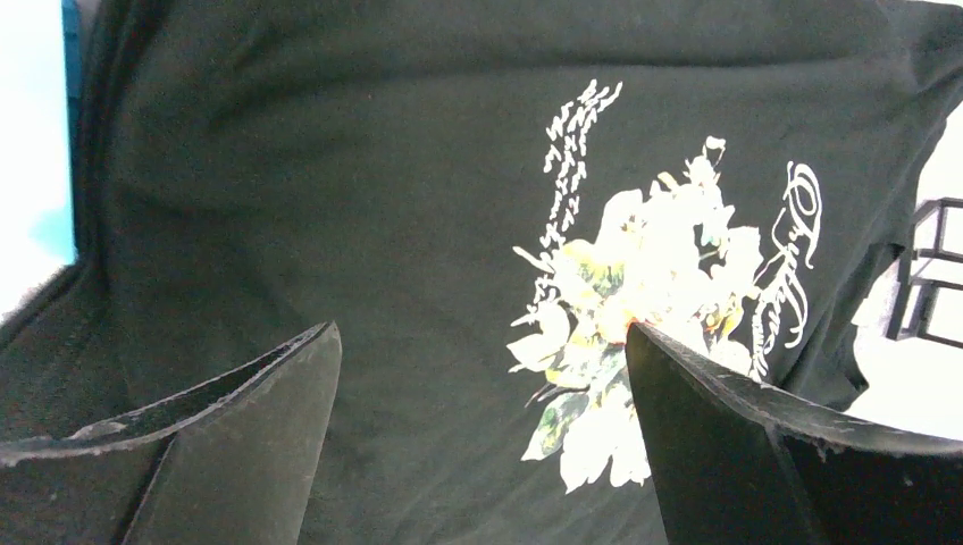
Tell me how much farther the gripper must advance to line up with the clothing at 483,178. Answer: Approx. 0.079 metres
